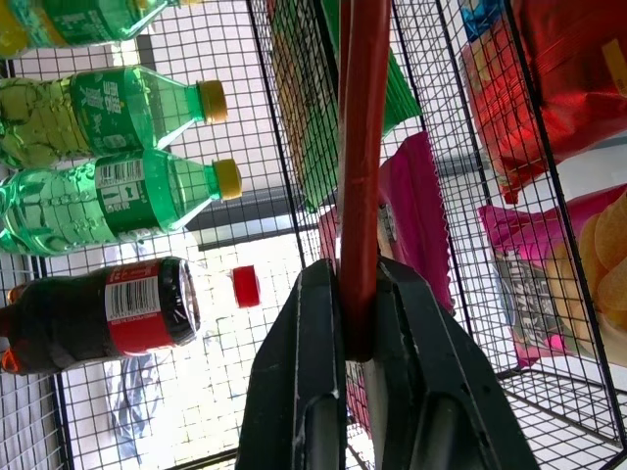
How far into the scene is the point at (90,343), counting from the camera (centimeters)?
roughly 21.6 centimeters
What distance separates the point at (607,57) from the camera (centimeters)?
roughly 19.8 centimeters
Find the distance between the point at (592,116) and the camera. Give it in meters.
roughly 0.223 meters
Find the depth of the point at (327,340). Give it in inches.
roughly 2.6 inches
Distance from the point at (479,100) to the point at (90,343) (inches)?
roughly 12.5 inches
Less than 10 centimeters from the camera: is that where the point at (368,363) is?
yes
